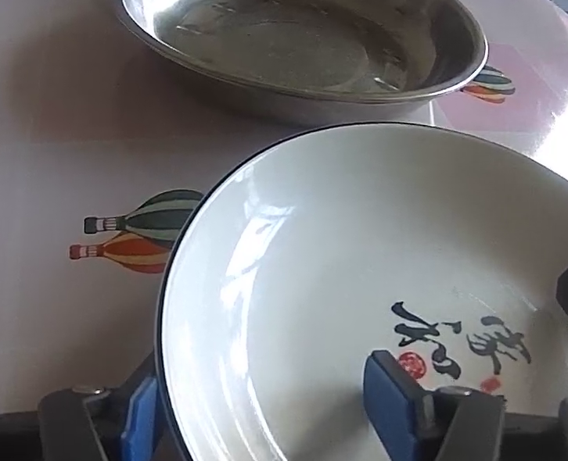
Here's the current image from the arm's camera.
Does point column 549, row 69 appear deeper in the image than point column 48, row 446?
yes

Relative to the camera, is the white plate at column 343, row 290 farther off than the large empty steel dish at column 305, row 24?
no

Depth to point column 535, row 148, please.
about 298 millimetres

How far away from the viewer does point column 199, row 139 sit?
about 246 millimetres

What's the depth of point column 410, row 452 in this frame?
about 99 millimetres

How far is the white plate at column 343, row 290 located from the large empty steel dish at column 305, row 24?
about 197 millimetres

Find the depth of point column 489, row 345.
about 187 millimetres

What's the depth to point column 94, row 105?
about 251 millimetres

